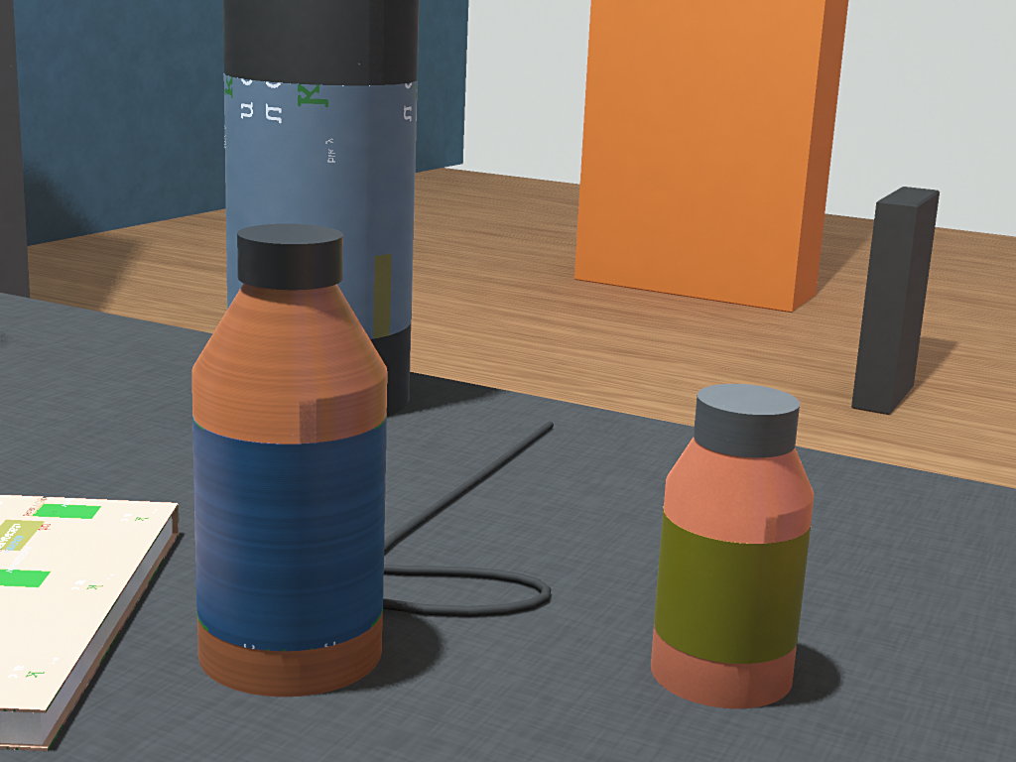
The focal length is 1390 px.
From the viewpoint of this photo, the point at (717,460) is 40.3 cm away.
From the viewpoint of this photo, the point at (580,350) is 308.7 cm away.
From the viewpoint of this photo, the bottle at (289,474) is 39.1 cm away.
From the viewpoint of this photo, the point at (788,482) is 40.3 cm away.
